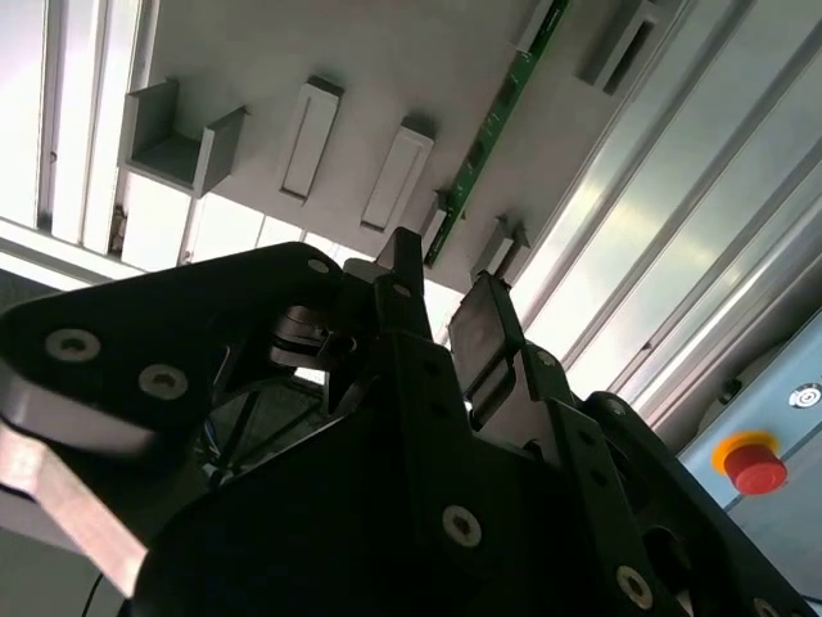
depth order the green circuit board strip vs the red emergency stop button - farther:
the red emergency stop button
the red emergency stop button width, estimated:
1.1 inches
